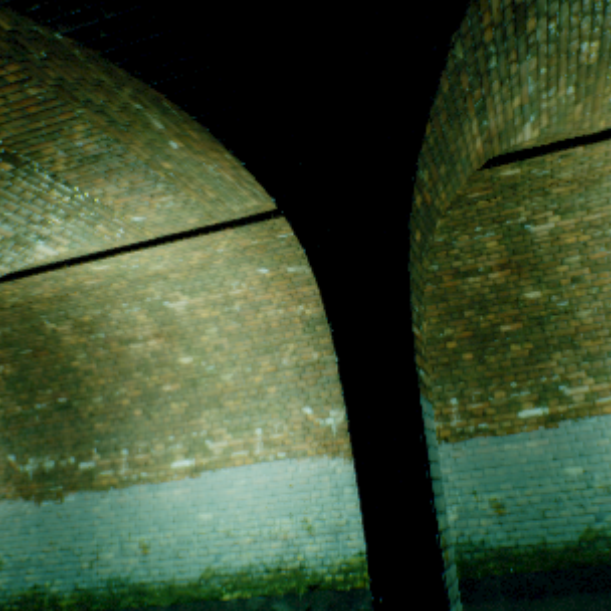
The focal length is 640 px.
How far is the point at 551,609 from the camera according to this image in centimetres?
746

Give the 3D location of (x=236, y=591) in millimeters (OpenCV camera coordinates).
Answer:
(-902, 3763, 9144)

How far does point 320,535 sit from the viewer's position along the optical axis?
8912 mm

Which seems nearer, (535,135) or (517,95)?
(517,95)

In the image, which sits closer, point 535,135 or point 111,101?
point 111,101

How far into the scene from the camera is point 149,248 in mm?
7646

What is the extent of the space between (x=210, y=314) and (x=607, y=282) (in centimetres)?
534

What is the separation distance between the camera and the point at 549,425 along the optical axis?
820cm

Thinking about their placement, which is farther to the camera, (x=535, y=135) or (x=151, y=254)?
(x=151, y=254)

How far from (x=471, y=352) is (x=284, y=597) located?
3.98 m

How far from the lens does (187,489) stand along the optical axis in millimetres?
9702

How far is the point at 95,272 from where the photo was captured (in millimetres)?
8224

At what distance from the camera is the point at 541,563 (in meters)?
7.94

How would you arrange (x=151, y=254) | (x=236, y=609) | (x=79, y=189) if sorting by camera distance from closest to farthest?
(x=79, y=189)
(x=151, y=254)
(x=236, y=609)

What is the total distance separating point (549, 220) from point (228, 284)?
4269mm

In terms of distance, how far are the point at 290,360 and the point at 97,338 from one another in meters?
2.94

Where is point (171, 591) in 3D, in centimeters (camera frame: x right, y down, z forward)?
(-181, 387, 946)

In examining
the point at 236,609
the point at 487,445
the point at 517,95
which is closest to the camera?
the point at 517,95

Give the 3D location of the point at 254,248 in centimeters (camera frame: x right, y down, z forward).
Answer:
(-62, -74, 795)

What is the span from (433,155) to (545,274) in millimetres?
4532

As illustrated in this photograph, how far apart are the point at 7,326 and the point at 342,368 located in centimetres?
744

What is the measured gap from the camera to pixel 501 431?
838 centimetres

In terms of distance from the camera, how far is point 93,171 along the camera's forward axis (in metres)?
6.03
